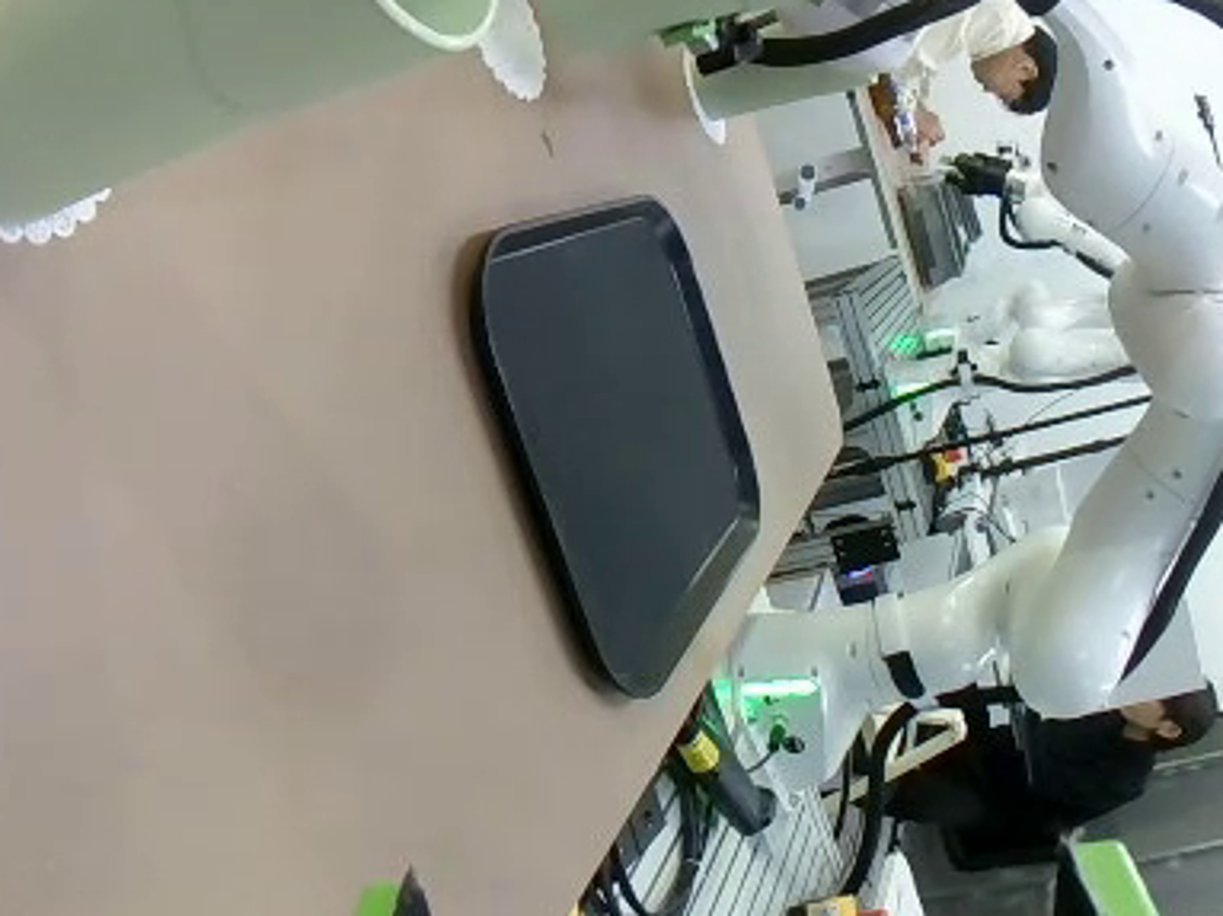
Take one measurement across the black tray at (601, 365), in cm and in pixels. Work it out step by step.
True size ~ 26.6 cm
Opposite edges: (555, 217), (691, 639)
Size in pixels = sqrt((691 - 555)**2 + (639 - 217)**2) = 443 px
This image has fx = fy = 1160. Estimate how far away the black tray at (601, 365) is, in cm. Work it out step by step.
Depth = focal length * true size / size in pixels = 1160 * 26.6 / 443 = 69.7 cm
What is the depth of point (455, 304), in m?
0.536
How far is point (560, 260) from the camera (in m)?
0.651
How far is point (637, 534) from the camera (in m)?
0.674
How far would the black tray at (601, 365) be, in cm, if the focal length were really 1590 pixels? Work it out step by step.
Depth = focal length * true size / size in pixels = 1590 * 26.6 / 443 = 95.5 cm
